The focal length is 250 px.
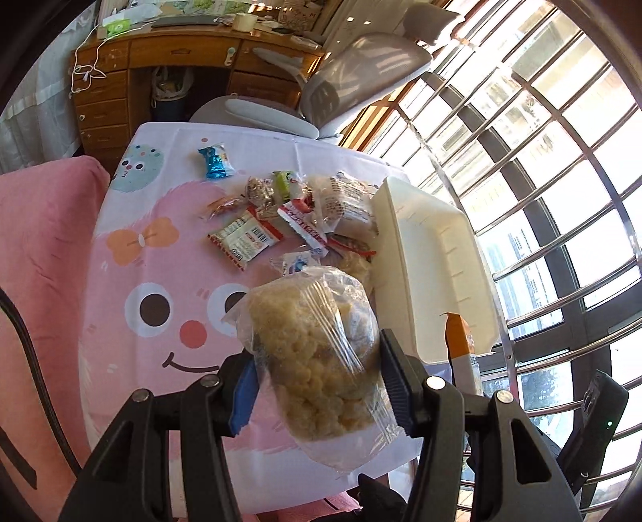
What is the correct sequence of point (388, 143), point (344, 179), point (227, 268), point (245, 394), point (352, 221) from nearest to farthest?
point (245, 394)
point (227, 268)
point (352, 221)
point (344, 179)
point (388, 143)

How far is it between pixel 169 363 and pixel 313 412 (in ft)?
0.746

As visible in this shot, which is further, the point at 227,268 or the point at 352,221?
the point at 352,221

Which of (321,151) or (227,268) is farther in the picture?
(321,151)

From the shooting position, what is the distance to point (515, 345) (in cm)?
42.2

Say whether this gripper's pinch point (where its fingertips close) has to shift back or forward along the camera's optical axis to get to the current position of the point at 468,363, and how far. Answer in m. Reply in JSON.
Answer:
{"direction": "forward", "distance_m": 0.035}

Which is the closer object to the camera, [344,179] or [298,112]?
[344,179]

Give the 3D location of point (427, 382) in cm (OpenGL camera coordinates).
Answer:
(3.6, -3.7, -7.1)

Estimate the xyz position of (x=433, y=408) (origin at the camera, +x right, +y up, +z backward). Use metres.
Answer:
(0.035, -0.042, -0.062)

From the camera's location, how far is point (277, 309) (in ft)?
0.321

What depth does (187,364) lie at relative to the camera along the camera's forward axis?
0.800ft

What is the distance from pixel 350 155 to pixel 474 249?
1.160ft

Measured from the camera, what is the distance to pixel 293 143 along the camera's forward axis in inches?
18.55

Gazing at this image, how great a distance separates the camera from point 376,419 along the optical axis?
3.86 inches

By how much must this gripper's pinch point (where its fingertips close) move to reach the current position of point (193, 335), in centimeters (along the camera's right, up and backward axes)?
(-15.0, -4.1, -13.0)

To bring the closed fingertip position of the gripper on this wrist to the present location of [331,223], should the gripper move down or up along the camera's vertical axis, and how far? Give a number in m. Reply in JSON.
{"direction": "up", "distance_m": 0.101}

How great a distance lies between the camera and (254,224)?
1.107 feet

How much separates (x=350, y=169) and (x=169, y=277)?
421mm

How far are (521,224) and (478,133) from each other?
0.885 feet

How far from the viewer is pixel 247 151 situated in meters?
0.411

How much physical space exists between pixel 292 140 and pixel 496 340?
0.579 meters

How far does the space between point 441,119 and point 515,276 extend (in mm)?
513

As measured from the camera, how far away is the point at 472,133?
19.44 inches

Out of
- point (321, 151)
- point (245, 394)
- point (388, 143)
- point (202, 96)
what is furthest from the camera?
point (202, 96)

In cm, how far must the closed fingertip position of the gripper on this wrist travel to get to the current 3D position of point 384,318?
24.3

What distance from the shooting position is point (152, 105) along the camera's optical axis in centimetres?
94.3

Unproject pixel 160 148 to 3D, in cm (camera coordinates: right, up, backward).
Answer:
(-28.7, 22.3, -33.6)
